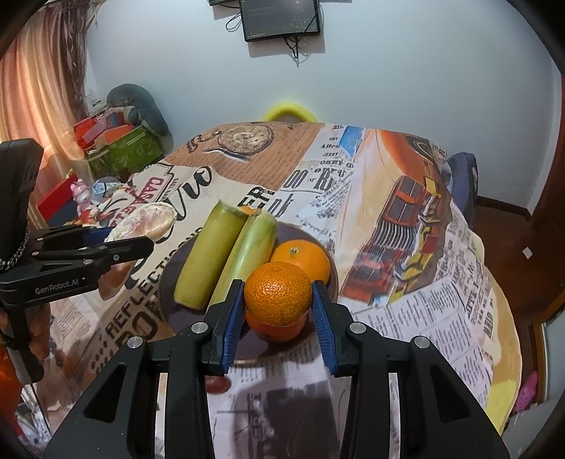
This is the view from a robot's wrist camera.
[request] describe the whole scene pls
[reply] A black gripper is holding an orange fruit over a table with a printed cloth. Behind it is a dark plate with long green vegetables and more round fruit, and another dark gripper reaches in from the left holding a pale oval item. The room has pale walls, a curtain on the left and a dark screen or panel high on the wall.
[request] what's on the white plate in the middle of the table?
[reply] The plate is dark, not white, and it holds long green vegetables and round orange fruit.
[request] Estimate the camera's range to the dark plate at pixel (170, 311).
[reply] approximately 19.2 cm
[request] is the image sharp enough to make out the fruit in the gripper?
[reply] Yes, the orange fruit is clear and well lit.
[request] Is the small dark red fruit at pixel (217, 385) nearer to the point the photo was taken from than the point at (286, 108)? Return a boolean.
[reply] true
